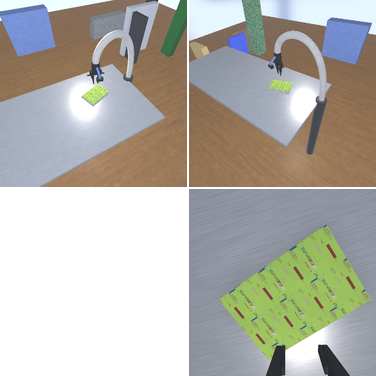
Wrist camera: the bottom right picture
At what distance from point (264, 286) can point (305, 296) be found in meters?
0.062

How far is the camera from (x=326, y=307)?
0.763 ft

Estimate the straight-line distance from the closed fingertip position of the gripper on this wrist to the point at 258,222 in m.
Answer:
0.189

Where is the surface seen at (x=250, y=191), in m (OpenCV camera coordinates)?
(-0.046, -0.130, 0.224)

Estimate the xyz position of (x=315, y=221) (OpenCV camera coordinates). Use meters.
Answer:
(0.048, -0.090, 0.230)

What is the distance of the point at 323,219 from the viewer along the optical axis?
0.229 metres

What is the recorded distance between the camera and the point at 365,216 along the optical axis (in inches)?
8.88

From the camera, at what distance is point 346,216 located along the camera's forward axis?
0.743 feet

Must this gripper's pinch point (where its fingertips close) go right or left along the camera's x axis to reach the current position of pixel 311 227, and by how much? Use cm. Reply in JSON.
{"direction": "right", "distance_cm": 2.9}

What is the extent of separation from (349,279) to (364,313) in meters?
0.081

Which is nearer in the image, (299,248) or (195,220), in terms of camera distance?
(299,248)

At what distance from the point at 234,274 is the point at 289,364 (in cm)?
19.2

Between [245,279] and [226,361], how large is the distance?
0.164 meters

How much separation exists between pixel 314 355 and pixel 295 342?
0.065 meters

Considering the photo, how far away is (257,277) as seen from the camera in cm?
22.6

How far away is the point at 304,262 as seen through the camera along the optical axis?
0.218 m

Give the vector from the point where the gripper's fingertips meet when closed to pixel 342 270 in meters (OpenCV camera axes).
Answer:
(0.071, -0.066, 0.103)

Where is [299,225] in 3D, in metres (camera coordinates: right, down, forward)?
(0.025, -0.085, 0.232)

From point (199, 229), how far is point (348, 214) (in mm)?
224

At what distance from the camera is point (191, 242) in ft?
0.803

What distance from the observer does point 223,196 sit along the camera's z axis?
0.227 meters

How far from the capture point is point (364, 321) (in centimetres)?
26.4
